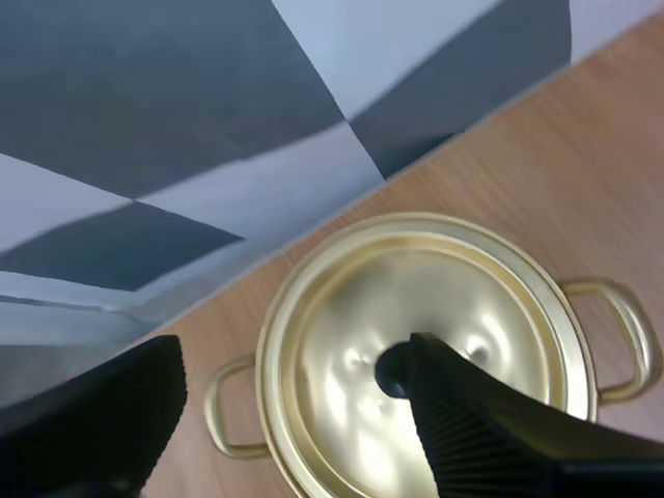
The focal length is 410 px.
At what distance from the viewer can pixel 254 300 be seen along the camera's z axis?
0.337 meters

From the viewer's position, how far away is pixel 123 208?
0.284 m

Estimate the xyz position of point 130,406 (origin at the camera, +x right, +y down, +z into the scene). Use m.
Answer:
(-0.047, 0.036, 0.090)

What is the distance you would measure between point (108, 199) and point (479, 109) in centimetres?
27.1

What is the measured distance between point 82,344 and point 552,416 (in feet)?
1.638

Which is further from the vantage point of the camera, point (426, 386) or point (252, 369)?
point (252, 369)

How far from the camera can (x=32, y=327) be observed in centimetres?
40.0

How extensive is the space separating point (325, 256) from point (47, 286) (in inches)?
11.69

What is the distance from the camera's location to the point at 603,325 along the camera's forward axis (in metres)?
0.250

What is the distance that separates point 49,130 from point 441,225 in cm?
21.5

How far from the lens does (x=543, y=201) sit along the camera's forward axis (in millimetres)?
278

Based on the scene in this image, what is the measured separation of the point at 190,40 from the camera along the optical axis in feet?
0.634

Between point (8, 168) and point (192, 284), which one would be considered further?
point (192, 284)

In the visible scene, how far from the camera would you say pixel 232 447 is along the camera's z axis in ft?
1.031

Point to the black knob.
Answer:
[389,375]

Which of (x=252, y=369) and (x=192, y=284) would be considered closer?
(x=252, y=369)

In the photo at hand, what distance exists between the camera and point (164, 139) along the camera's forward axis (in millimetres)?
235

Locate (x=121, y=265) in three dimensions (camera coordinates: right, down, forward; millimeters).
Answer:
(-202, 16, 373)
